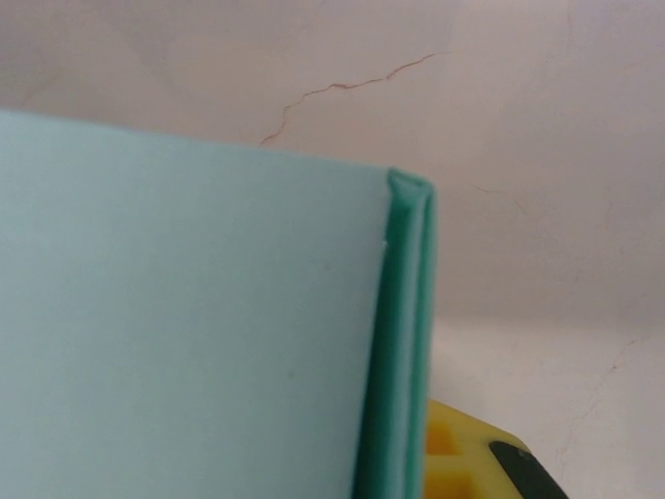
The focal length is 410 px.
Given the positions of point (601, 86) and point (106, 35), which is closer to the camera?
point (601, 86)

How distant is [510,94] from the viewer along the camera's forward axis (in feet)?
0.593

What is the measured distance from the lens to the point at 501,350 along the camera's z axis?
16.3 cm

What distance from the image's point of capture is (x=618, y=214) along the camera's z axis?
0.168 meters

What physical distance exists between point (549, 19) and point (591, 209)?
91 mm

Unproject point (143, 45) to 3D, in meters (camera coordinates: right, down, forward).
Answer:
(-0.093, -0.102, 0.203)

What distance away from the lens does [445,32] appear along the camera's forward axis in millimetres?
189

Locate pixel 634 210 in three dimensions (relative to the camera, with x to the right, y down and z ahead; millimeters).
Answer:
(126, -16, 167)

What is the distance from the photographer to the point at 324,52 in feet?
0.632

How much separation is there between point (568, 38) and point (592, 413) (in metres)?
0.161

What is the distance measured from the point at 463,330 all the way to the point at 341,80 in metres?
0.124

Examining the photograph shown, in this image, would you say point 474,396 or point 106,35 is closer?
point 474,396

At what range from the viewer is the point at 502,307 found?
0.166 metres

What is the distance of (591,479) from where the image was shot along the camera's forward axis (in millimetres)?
152

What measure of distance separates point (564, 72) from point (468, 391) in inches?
5.73

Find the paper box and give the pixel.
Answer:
(187, 312)

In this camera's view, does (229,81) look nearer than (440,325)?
No

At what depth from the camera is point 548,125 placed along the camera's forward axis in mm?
177
